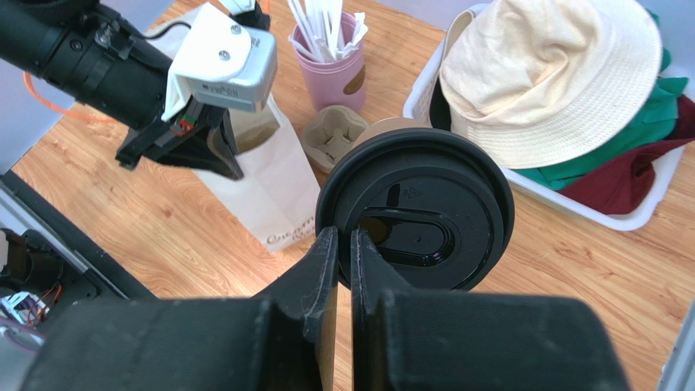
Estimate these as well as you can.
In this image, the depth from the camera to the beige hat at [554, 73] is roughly sixteen inches.
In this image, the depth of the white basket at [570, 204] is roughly eighteen inches.
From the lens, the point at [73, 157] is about twenty-seven inches away.
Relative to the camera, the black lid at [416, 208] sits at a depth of six inches.
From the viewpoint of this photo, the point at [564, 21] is fifteen inches away.
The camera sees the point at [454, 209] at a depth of six inches.
